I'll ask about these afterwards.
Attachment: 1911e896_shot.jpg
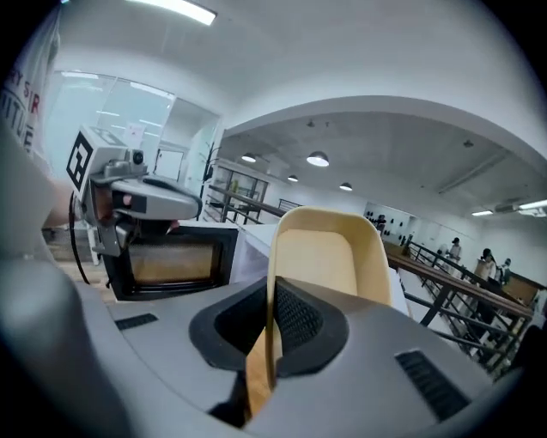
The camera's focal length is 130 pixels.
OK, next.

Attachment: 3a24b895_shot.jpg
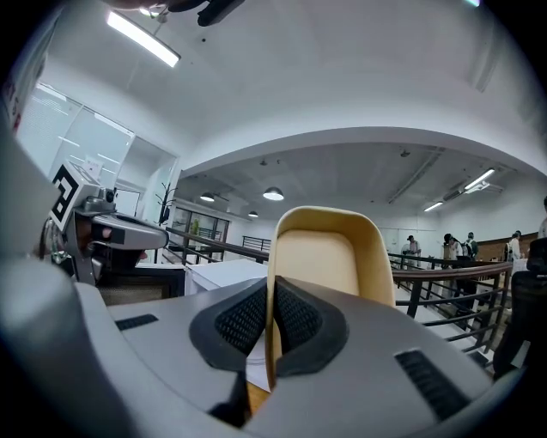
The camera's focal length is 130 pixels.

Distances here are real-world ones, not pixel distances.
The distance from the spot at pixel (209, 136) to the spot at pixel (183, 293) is 2.60 m.
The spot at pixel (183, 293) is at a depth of 0.29 m.
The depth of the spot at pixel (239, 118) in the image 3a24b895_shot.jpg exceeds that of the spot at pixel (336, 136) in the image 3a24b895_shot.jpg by 0.67 m.
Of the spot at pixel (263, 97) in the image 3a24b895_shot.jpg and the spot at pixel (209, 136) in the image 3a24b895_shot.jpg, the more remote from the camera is the spot at pixel (209, 136) in the image 3a24b895_shot.jpg.
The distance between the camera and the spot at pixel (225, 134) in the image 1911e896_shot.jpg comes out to 2.28 m.
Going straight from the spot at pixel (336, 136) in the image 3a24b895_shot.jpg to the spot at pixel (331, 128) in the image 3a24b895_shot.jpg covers 0.10 m.
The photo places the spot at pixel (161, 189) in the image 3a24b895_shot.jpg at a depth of 1.97 m.
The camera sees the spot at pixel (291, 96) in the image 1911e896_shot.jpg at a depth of 1.14 m.
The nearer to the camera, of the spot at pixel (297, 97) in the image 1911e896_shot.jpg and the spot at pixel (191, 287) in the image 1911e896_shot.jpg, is the spot at pixel (191, 287) in the image 1911e896_shot.jpg.
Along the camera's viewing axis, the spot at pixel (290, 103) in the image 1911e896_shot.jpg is 1.15 m out.
